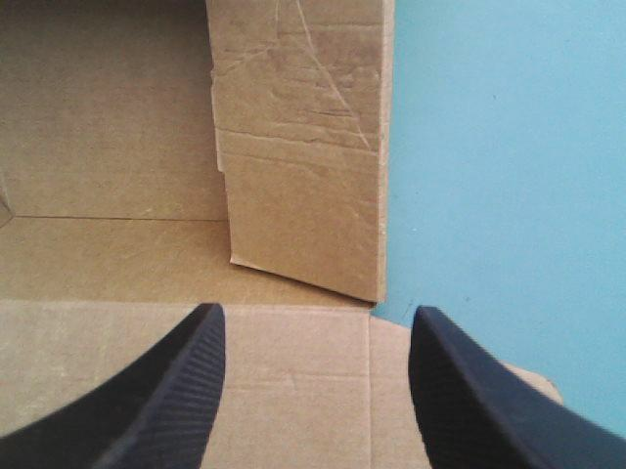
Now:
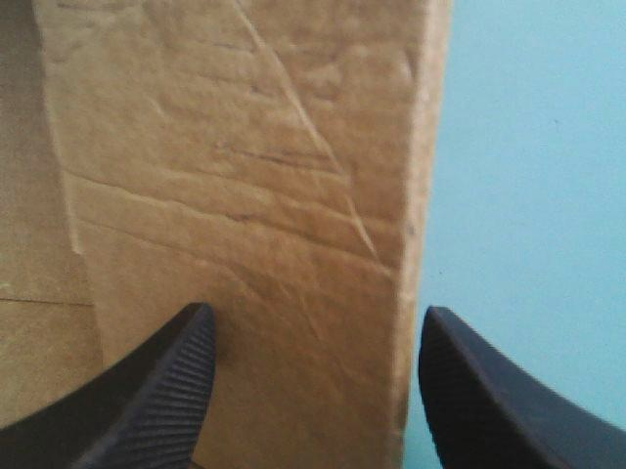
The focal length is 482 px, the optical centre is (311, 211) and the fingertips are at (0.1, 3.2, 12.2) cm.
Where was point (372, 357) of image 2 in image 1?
[370, 192]
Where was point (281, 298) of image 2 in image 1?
[329, 175]
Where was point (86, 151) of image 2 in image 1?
[231, 117]
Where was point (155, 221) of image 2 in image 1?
[266, 148]
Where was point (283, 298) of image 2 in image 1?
[330, 175]
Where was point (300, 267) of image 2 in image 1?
[337, 158]
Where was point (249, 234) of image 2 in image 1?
[314, 148]
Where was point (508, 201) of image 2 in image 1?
[460, 148]
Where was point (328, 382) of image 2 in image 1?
[351, 209]
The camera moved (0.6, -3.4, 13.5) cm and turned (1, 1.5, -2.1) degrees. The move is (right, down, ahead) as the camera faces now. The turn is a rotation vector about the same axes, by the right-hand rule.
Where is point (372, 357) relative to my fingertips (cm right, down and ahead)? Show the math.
Match in image 1: (370, 192)
Lens distortion: small
With the camera's turn undone = (370, 192) rotated by (-1, -1.5, 2.1) degrees = (358, 202)
Disparity in y = 202 − 357 = -155 px
Pixels from centre = 202 − 211 = -9 px
Depth = (focal length × move down − pixels from centre × move ahead) ÷ disparity = (482 × (-3.4) − (-9) × 13.5) ÷ (-155) = (-1638.8 − (-121.5)) ÷ (-155) = -1517.3 ÷ (-155) = 9.8 cm
Right of the camera = (x − centre x) × depth ÷ focal length = (372 − 311) × 9.8 ÷ 482 = 1.2 cm
Down from the camera = (y − centre y) × depth ÷ focal length = (357 − 211) × 9.8 ÷ 482 = 3.0 cm
From the fingertips = (right, down, depth) − fingertips = (1.2, 3.0, 9.8) − (0.1, 3.2, 12.2) = (1.1, -0.2, -2.4) cm
Between the fingers? maybe
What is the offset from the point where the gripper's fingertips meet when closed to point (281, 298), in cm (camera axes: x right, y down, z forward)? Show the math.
Match in image 1: (329, 175)
Lens distortion: small
With the camera's turn undone = (329, 175) rotated by (-1, -1.5, 2.1) degrees = (318, 184)
Disparity in y = 184 − 298 = -114 px
Pixels from centre = 184 − 211 = -27 px
Depth = (focal length × move down − pixels from centre × move ahead) ÷ disparity = (482 × (-3.4) − (-27) × 13.5) ÷ (-114) = (-1638.8 − (-364.5)) ÷ (-114) = -1274.3 ÷ (-114) = 11.2 cm
Right of the camera = (x − centre x) × depth ÷ focal length = (281 − 311) × 11.2 ÷ 482 = -0.7 cm
Down from the camera = (y − centre y) × depth ÷ focal length = (298 − 211) × 11.2 ÷ 482 = 2.0 cm
From the fingertips = (right, down, depth) − fingertips = (-0.7, 2.0, 11.2) − (0.1, 3.2, 12.2) = (-0.8, -1.2, -1.0) cm
Between the fingers? maybe
